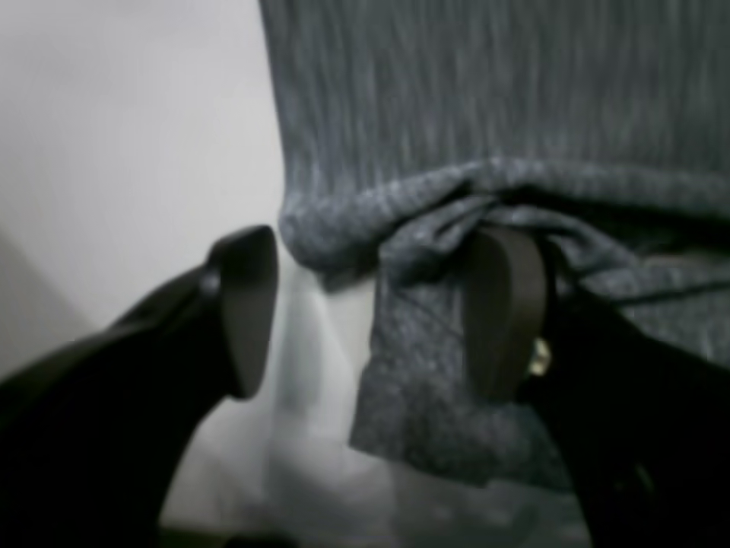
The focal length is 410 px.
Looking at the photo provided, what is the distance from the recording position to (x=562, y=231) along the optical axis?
0.342ft

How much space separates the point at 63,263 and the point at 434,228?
0.468 feet

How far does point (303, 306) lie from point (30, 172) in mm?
113

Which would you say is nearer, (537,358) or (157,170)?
(537,358)

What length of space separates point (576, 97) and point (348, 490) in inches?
5.69

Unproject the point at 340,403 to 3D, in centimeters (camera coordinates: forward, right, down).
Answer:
(14.3, -0.8, 4.5)

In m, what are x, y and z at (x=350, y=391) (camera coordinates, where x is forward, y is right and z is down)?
(0.140, -0.005, 0.040)

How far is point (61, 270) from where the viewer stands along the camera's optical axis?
0.523ft

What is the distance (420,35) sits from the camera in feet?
0.335

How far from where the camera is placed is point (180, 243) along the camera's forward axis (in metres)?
0.141

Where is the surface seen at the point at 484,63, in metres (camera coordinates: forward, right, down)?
(0.101, 0.029, -0.051)

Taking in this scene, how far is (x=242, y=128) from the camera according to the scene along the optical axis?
0.124 m

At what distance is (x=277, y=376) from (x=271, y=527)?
0.070m

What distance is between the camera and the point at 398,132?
0.360ft

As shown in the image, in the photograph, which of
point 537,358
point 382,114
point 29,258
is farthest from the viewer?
point 29,258

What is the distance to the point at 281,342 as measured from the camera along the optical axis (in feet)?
0.471

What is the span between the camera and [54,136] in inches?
5.70

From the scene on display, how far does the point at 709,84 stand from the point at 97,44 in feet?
0.554

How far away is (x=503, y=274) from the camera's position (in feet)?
0.262

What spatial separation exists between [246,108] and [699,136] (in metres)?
0.117

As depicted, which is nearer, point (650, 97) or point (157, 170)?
point (650, 97)

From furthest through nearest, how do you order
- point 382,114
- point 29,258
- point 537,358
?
point 29,258, point 382,114, point 537,358
